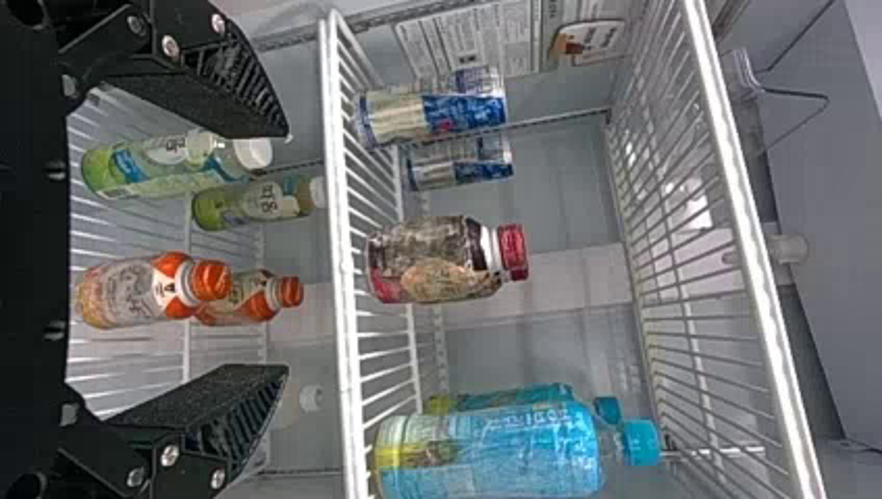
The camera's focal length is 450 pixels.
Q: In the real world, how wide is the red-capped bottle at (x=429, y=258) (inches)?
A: 2.7 inches
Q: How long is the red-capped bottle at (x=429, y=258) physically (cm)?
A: 13.0 centimetres
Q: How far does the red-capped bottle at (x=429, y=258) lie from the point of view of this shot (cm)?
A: 36.0 centimetres
